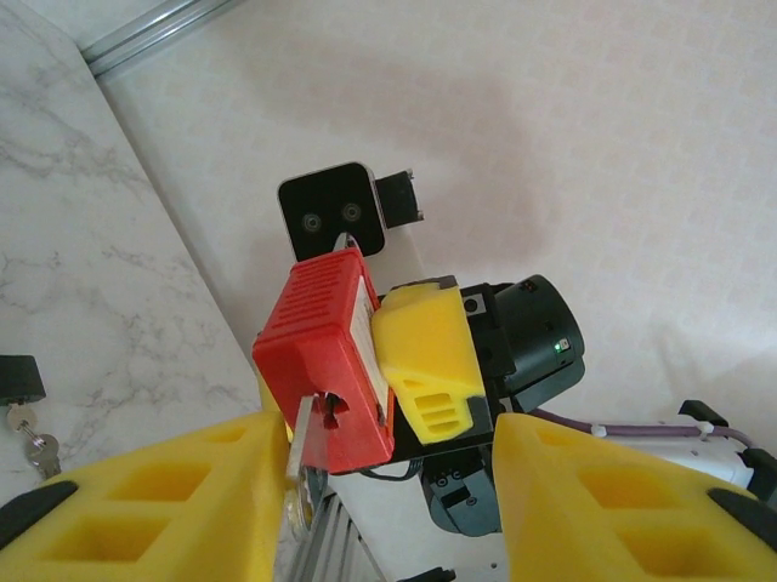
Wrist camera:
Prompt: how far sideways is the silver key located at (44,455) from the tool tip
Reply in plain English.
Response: The TCP must translate sideways to align with the silver key located at (44,455), by 206 mm left.

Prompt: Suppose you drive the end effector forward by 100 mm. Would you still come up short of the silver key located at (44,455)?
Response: yes

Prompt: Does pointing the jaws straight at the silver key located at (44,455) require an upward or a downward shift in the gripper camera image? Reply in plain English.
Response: Aiming the end effector at the silver key located at (44,455) requires, in the camera image, a move down.

